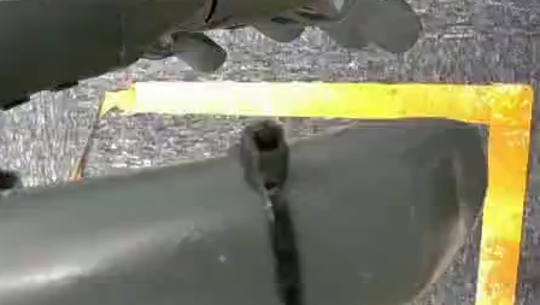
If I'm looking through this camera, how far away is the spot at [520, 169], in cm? 57 centimeters
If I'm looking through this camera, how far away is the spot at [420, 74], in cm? 60 centimeters
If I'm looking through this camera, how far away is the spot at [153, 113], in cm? 74 centimeters
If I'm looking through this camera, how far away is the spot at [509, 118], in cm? 57 centimeters
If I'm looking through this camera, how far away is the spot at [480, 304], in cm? 61 centimeters
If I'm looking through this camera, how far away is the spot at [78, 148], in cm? 80 centimeters
